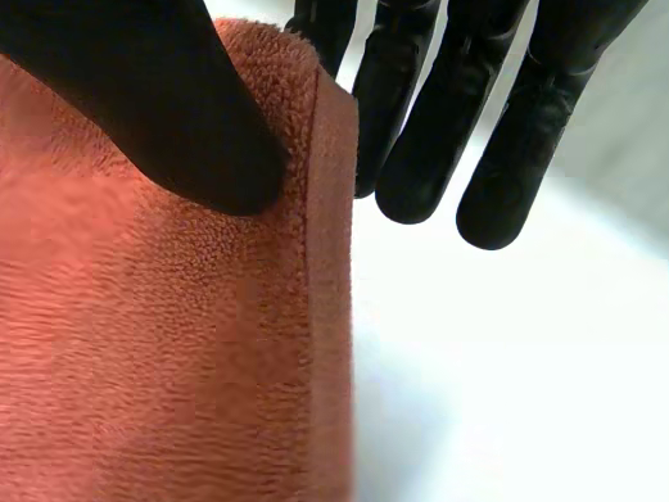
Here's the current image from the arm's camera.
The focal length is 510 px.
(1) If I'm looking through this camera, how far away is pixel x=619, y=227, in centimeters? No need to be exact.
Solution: 60cm
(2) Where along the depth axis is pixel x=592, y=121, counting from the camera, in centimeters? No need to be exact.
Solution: 64cm
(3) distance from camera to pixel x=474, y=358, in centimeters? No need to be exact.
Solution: 45cm
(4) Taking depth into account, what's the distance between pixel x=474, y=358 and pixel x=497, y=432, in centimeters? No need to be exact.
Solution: 6cm
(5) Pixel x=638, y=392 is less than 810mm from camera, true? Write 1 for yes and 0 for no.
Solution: 1
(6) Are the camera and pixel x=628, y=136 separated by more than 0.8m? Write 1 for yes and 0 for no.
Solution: 0
